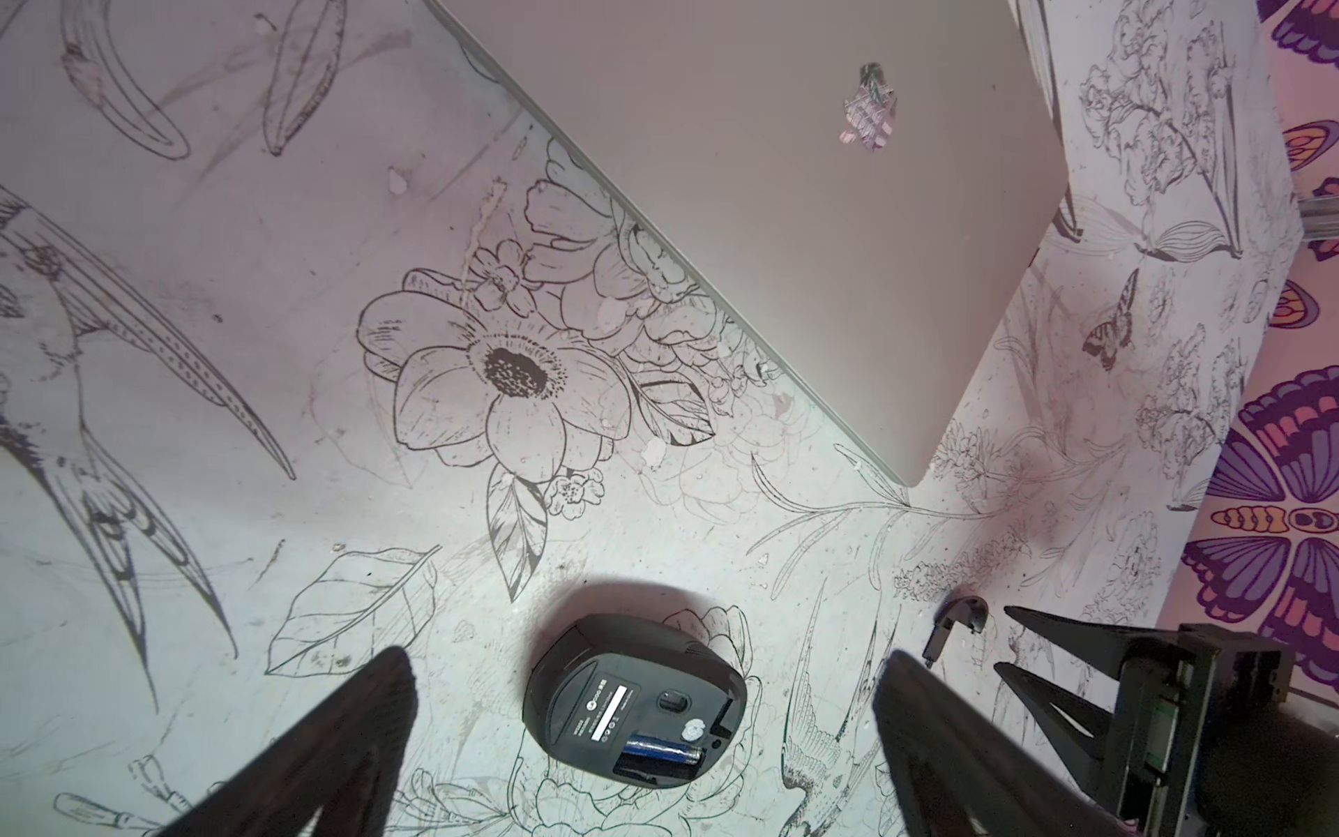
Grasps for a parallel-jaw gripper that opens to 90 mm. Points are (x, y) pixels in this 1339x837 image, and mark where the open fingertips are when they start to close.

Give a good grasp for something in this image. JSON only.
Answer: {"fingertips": [[593, 785], [674, 583]]}

